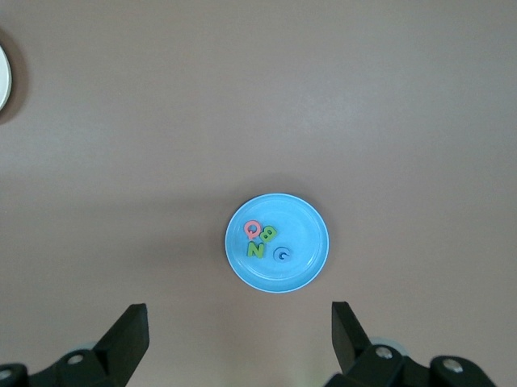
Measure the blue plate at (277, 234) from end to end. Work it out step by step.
Real size: about 19.8 cm
Edges: (225, 243), (329, 243)
Size in pixels = 329 - 225 = 104 px
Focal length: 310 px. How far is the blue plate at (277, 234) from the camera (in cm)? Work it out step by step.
Distance = focal length * real size / size in pixels = 310 * 19.8 / 104 = 59.0 cm
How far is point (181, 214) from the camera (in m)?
0.62
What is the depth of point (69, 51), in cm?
59.0
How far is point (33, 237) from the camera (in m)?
0.65
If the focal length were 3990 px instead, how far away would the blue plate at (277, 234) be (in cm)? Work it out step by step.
Distance = focal length * real size / size in pixels = 3990 * 19.8 / 104 = 759.6 cm
